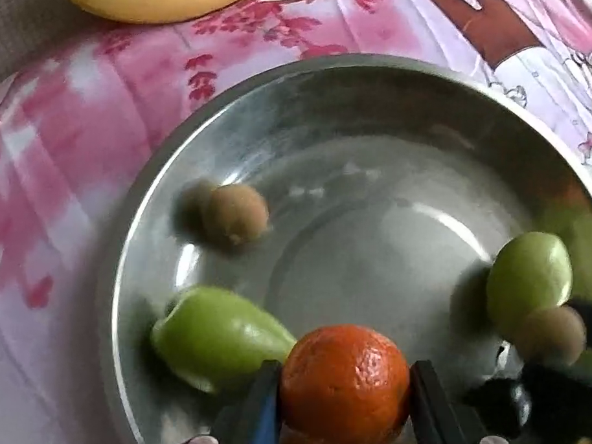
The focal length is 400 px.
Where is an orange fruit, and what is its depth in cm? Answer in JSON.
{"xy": [343, 376], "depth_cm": 10.1}
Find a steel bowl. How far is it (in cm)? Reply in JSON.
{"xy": [394, 171], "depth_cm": 19.0}
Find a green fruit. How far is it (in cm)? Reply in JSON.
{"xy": [217, 338], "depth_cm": 12.6}
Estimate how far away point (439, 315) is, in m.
0.18
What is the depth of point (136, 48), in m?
0.17
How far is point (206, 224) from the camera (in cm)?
15.3
